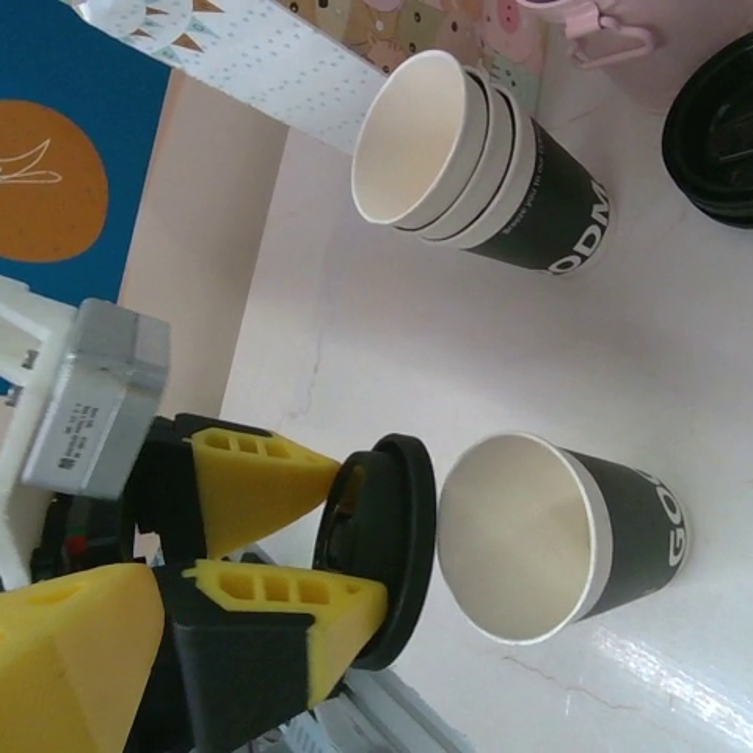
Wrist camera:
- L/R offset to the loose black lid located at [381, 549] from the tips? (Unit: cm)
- Left by 2.7 centimeters.
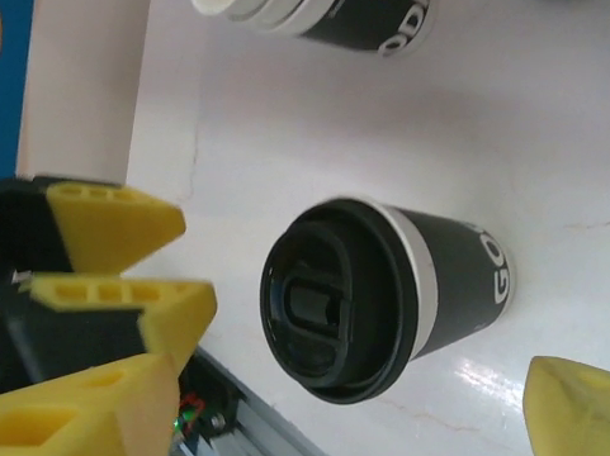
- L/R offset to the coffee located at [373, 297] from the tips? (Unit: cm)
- Right by 0.9 centimeters.
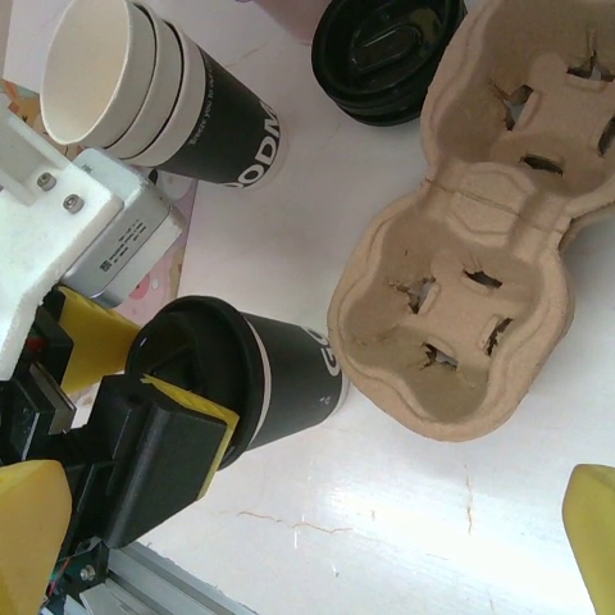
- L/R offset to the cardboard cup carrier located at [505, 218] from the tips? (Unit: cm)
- Right by 8.1 centimeters.
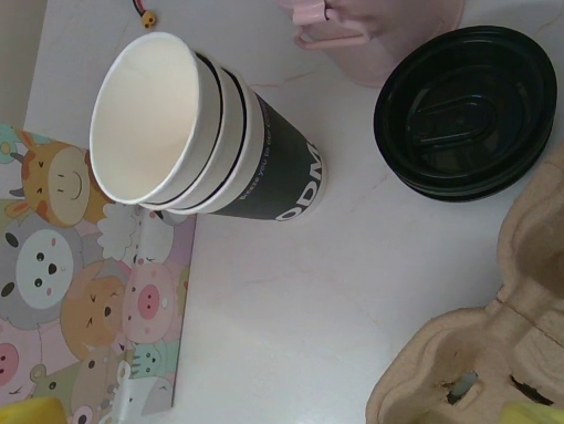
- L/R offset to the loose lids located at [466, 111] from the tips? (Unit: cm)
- Right by 10.4 centimeters.
